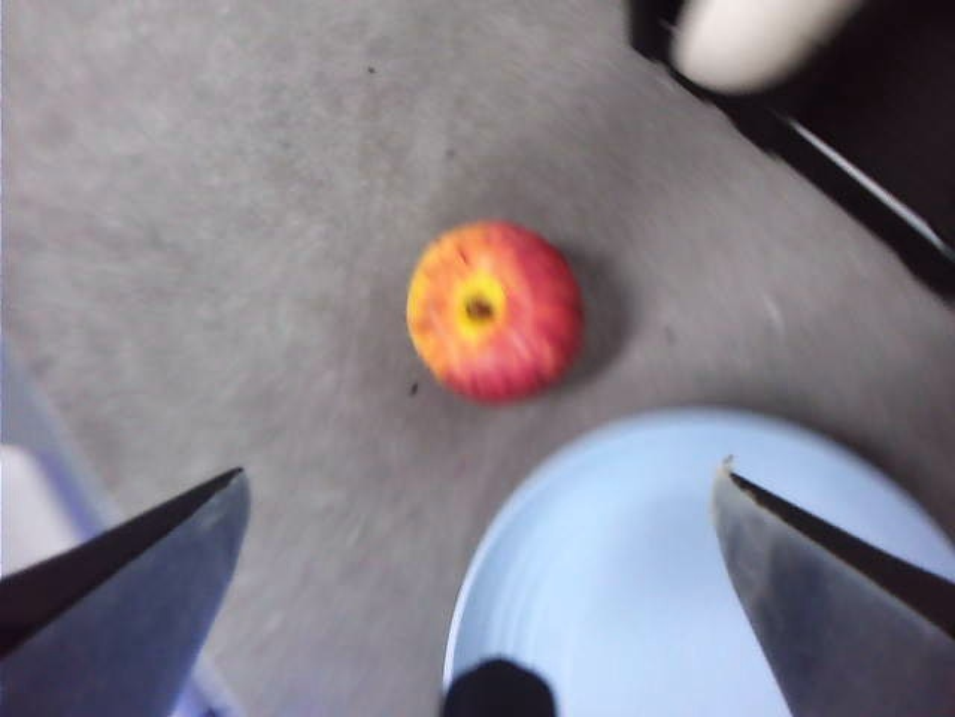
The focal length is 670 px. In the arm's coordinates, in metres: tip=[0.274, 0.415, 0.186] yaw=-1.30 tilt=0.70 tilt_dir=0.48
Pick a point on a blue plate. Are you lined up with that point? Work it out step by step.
Blue plate: pixel (599, 586)
Going straight down, the gripper lands at: (549, 530)
Gap right in the picture ≈ 0.018 m
Gap up in the picture ≈ -0.022 m
Picture right, in the arm's axes = (cos(yaw), sin(yaw)) = (cos(-1.30), sin(-1.30)) = (0.267, -0.964)
Picture up, in the arm's axes = (-sin(yaw), cos(yaw)) = (0.964, 0.267)
Move = gap right * picture right + gap up * picture up = 0.018 * (0.267, -0.964) + (-0.022) * (0.964, 0.267) = (-0.016, -0.023) m
New position = tip + move = (0.274, 0.415) + (-0.016, -0.023) = (0.258, 0.392) m
Distance to move = sqrt((-0.016)^2 + (-0.023)^2) = 0.028 m
Lined up (within 0.02 m)? 0.028 >= 0.02, so no
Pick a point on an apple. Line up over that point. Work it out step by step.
Apple: pixel (496, 314)
Going straight down, the gripper lands at: (549, 530)
Gap right in the picture ≈ -0.015 m
Gap up in the picture ≈ 0.076 m
Picture right, in the arm's axes = (cos(yaw), sin(yaw)) = (cos(-1.30), sin(-1.30)) = (0.267, -0.964)
Picture up, in the arm's axes = (-sin(yaw), cos(yaw)) = (0.964, 0.267)
Move = gap right * picture right + gap up * picture up = -0.015 * (0.267, -0.964) + 0.076 * (0.964, 0.267) = (0.069, 0.035) m
New position = tip + move = (0.274, 0.415) + (0.069, 0.035) = (0.343, 0.450) m
Distance to move = sqrt(0.069^2 + 0.035^2) = 0.077 m
Already lined up (within 0.02 m)? 0.077 >= 0.02, so no
